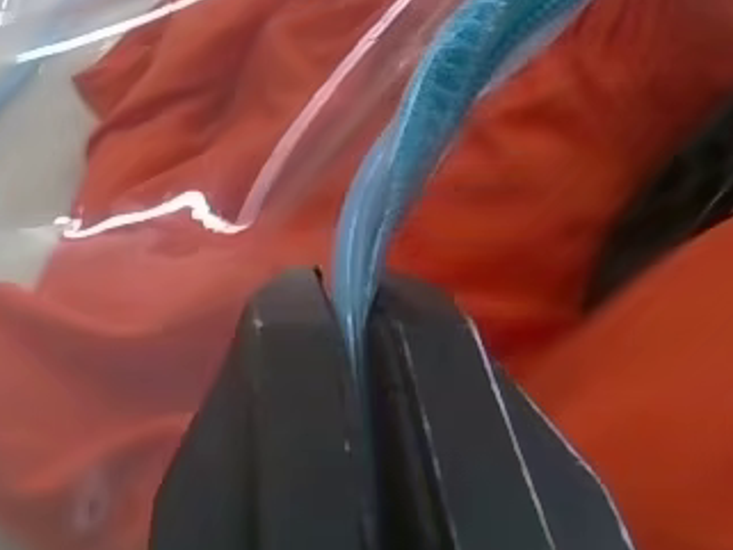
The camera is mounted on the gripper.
Question: Along the camera's viewing axis, how much farther is the surface at [533, 279] than the surface at [311, 275], in cm?
Answer: 5.0 cm

Question: Where along the depth axis is the surface at [119, 156], counting from the camera, in cm?
Answer: 20.1 cm

Question: Find the depth of the surface at [537, 188]. In cm, please.
Answer: 13.8 cm

Question: Depth to the surface at [567, 240], please. In cm, please.
Answer: 13.7 cm

Question: What is the Euclidean distance between the surface at [567, 240] and the surface at [448, 361], in cm?
Answer: 6.8 cm

Question: distance camera the surface at [540, 277]
In cm, please.
Answer: 13.6 cm

Question: Distance of the surface at [533, 279] relative to the surface at [311, 275], in cm?
Answer: 5.8 cm

